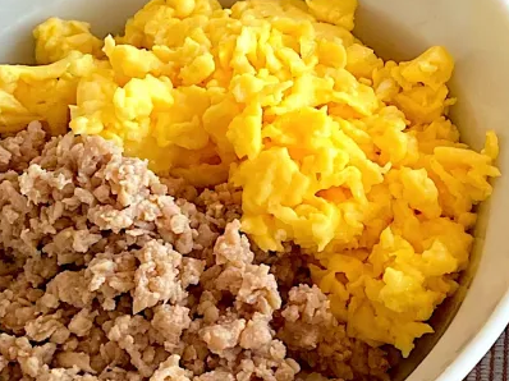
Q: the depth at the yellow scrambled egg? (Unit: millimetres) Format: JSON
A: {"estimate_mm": 345}
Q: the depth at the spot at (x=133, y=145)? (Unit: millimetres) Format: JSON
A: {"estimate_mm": 349}
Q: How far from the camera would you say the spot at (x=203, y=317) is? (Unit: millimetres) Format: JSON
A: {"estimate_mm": 335}
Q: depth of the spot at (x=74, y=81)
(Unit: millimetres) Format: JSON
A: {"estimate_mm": 361}
